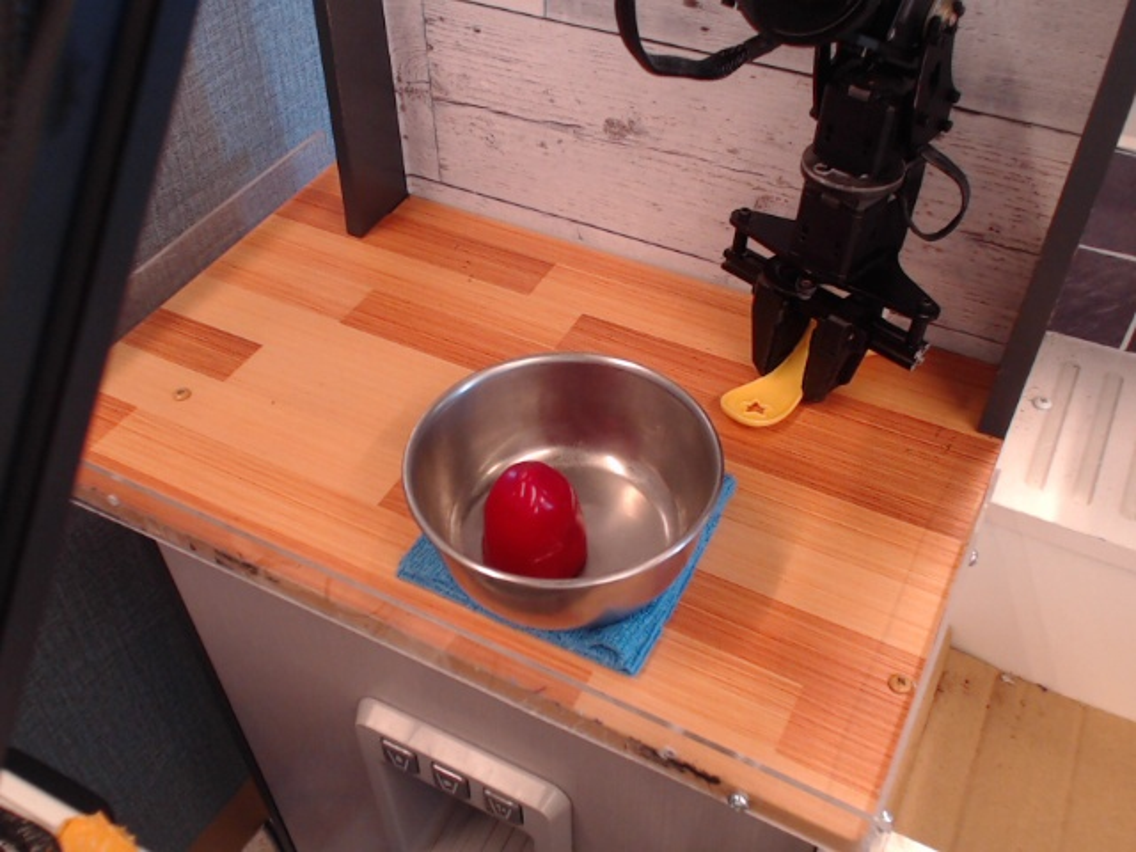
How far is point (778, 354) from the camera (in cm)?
50.1
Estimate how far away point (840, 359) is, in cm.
46.0
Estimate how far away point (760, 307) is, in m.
0.480
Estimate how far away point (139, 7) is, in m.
0.150
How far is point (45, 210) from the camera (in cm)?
15.2
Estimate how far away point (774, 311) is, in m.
0.475
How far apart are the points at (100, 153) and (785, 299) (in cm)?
35.6
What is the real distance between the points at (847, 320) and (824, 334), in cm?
1.3
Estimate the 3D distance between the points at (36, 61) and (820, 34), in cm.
24.0
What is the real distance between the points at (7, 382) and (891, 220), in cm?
36.9
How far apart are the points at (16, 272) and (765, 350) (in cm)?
37.8
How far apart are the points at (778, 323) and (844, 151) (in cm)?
9.2
